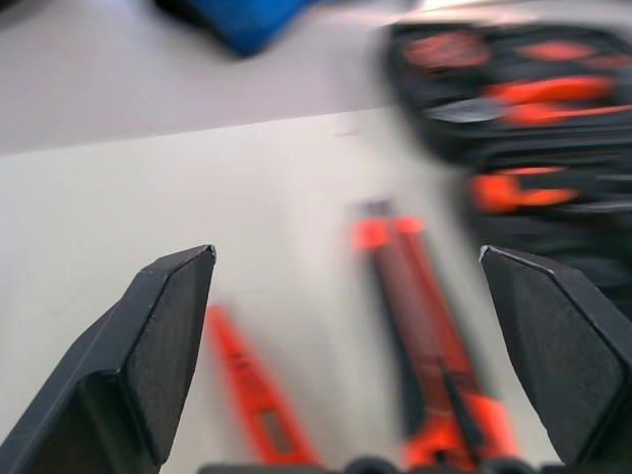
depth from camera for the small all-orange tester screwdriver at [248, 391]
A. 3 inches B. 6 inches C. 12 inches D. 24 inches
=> B
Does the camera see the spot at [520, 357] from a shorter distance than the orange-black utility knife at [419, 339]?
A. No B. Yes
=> B
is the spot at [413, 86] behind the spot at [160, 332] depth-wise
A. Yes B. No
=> A
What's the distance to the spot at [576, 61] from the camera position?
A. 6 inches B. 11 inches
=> B
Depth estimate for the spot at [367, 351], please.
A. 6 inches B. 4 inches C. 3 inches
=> A
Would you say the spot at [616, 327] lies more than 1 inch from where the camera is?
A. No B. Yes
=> B
